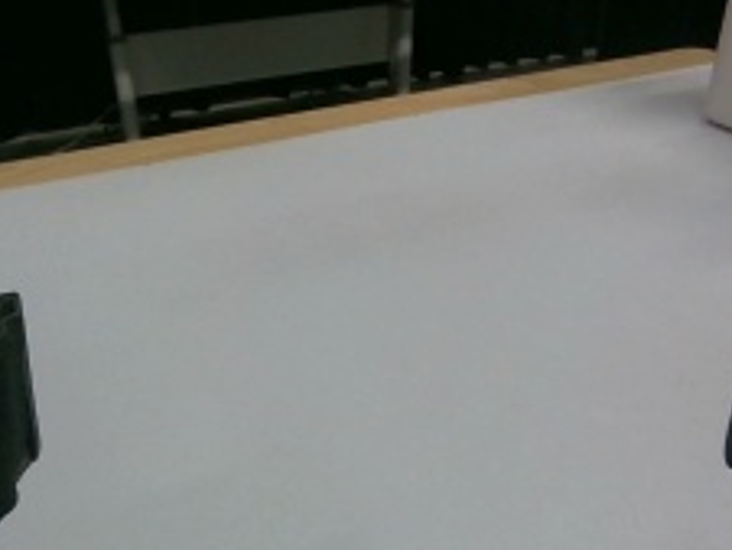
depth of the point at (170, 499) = 22.2 centimeters
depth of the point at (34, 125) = 205.4 centimeters
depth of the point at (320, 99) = 231.5 centimeters
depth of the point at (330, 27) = 184.3 centimeters
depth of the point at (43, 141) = 204.8 centimeters
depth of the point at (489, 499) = 22.7 centimeters
